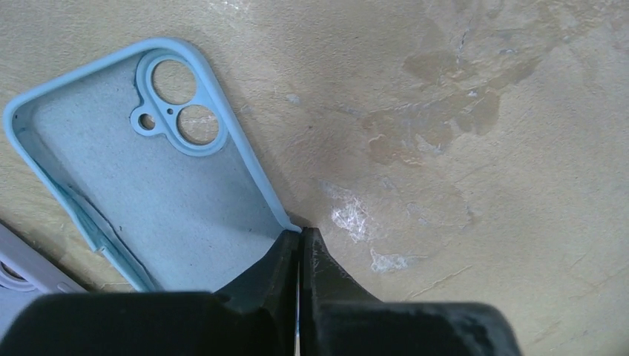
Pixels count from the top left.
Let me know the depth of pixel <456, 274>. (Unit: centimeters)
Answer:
17.1 cm
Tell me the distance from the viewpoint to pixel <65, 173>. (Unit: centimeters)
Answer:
12.9 cm
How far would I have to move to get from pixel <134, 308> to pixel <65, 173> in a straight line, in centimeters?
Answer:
13.0 cm
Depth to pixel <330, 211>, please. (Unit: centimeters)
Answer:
14.9 cm
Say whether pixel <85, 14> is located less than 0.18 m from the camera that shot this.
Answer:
yes
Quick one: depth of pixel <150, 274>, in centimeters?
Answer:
15.5 cm
